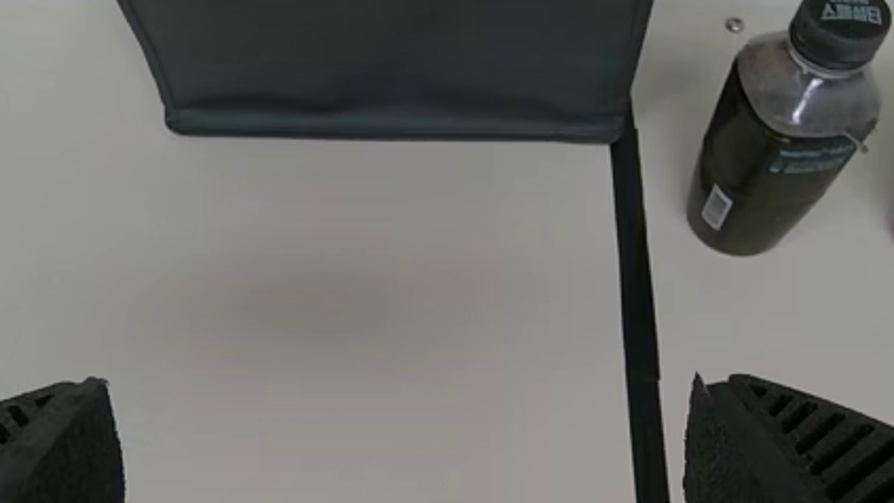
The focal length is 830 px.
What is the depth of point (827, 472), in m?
0.089
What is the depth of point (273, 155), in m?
0.535
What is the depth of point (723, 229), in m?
0.485
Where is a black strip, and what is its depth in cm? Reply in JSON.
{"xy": [637, 280], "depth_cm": 50.1}
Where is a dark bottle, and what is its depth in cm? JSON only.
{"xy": [795, 110], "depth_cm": 39.6}
